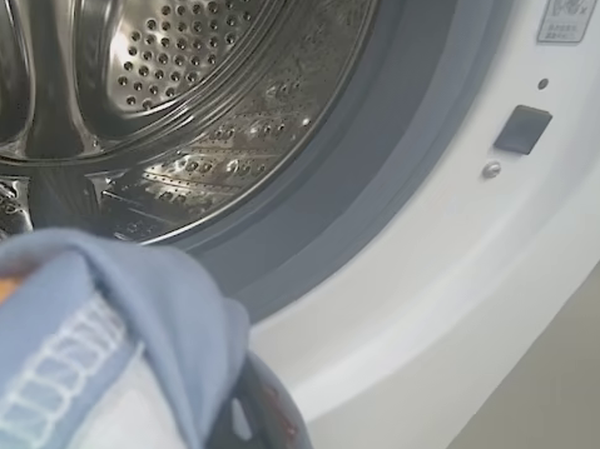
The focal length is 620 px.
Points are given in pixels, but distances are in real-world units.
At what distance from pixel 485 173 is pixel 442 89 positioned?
6.3 cm

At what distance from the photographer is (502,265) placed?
343mm

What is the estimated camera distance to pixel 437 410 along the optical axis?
414mm

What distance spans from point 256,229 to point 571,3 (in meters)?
0.173

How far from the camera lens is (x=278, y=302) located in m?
0.316

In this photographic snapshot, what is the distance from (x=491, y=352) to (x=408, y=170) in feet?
0.511

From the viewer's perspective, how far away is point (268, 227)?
0.329m

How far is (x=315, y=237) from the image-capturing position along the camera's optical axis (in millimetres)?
309

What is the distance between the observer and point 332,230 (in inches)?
12.00

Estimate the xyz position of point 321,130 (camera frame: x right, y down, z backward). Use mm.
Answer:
(9, -47, -317)

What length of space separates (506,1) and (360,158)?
0.087m

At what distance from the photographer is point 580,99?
0.991 feet

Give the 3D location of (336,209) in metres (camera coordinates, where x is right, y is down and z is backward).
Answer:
(0.016, -0.008, -0.305)

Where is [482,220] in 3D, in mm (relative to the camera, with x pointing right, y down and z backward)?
(91, -2, -335)

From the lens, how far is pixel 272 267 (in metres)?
0.316

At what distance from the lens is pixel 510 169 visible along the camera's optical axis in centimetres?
31.8
